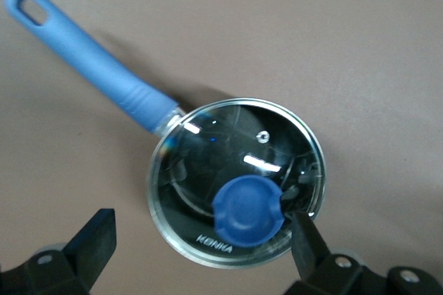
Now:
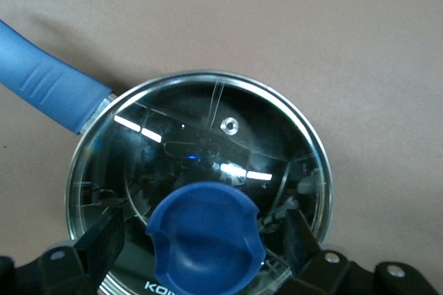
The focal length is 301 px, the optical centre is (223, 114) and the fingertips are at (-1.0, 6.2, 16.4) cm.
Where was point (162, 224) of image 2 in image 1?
[223, 199]
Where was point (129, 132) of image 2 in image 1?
[194, 136]
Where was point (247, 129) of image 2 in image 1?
[272, 138]
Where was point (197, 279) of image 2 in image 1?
[241, 233]
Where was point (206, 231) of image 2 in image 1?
[248, 205]
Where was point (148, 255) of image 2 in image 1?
[191, 219]
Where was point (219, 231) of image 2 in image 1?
[256, 205]
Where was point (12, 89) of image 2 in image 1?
[115, 103]
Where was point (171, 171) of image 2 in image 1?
[220, 164]
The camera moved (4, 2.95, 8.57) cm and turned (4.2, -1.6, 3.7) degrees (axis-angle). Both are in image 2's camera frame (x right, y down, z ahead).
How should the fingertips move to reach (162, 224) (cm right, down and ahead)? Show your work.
Same point in image 1: (223, 199)
Lens distortion: small
Without the rotation = (223, 199) rotated by (-4.2, 1.6, -3.7) degrees = (238, 223)
Disparity in x = 238 - 162 = 76 px
Pixels from centre = 238 - 223 = 15 px
Depth = (focal length * move right - pixels from centre * move ahead) / disparity = (301 * 4 - 15 * 8.57) / 76 = (1204 - 128.55) / 76 = 1075.45 / 76 = 14.2 cm
Right of the camera = (x - centre x) * depth / focal length = (162 - 223) * 14.2 / 301 = -2.9 cm
Down from the camera = (y - centre y) * depth / focal length = (224 - 114) * 14.2 / 301 = 5.2 cm
From the fingertips = (right, down, depth) - fingertips = (-2.9, 5.2, 14.2) - (-1.0, 6.2, 16.4) = (-1.9, -1.0, -2.2) cm
Is that point where the fingertips would close? maybe
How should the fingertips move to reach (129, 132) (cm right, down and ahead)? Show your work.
Same point in image 1: (194, 136)
Lens distortion: small
Without the rotation = (194, 136) rotated by (-4.2, 1.6, -3.7) degrees = (204, 160)
Disparity in x = 204 - 129 = 75 px
Pixels from centre = 204 - 223 = -19 px
Depth = (focal length * move right - pixels from centre * move ahead) / disparity = (301 * 4 - (-19) * 8.57) / 75 = (1204 - (-162.83)) / 75 = 1366.83 / 75 = 18.2 cm
Right of the camera = (x - centre x) * depth / focal length = (129 - 223) * 18.2 / 301 = -5.7 cm
Down from the camera = (y - centre y) * depth / focal length = (132 - 114) * 18.2 / 301 = 1.1 cm
From the fingertips = (right, down, depth) - fingertips = (-5.7, 1.1, 18.2) - (-1.0, 6.2, 16.4) = (-4.7, -5.1, 1.8) cm
Is that point where the fingertips would close? no
